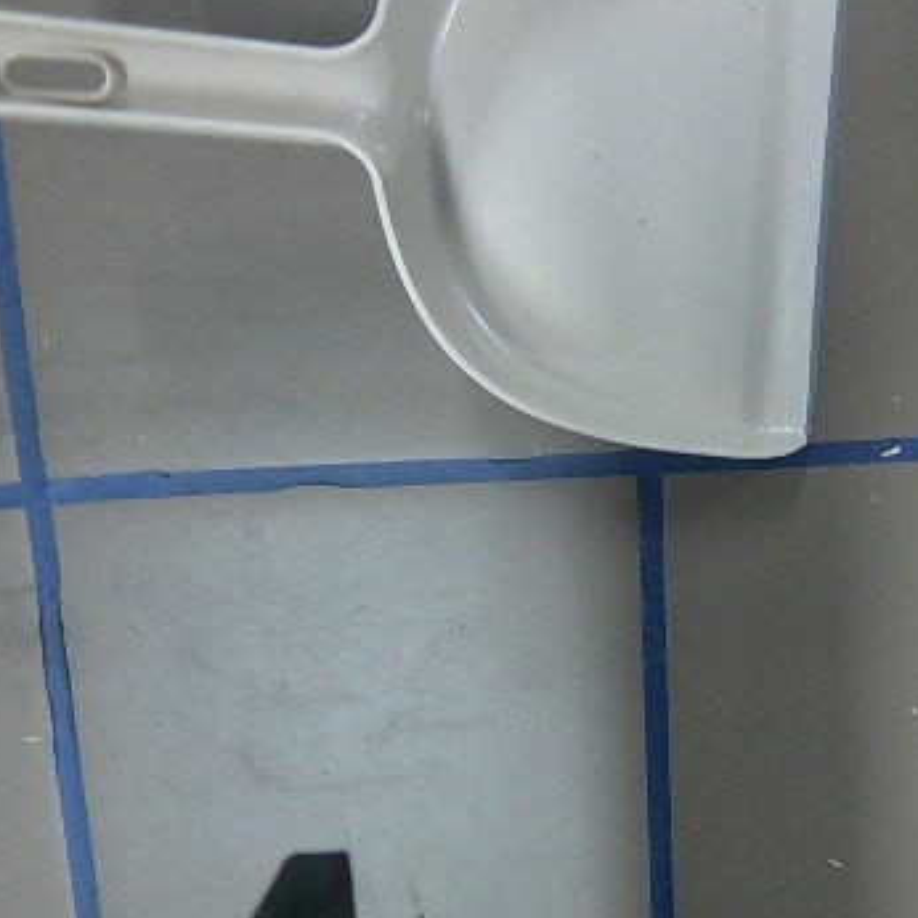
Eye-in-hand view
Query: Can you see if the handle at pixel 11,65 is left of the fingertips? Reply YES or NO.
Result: YES
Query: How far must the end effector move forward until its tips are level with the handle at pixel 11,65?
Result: 245 millimetres forward.
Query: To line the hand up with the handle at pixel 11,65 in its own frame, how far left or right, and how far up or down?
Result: 207 millimetres left / 140 millimetres up.
